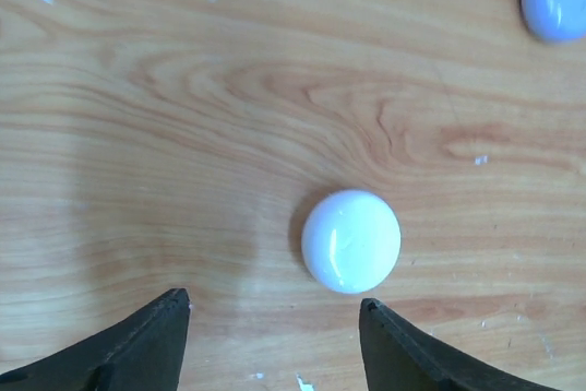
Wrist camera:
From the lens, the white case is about 20 centimeters away.
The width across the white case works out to 5 centimeters.
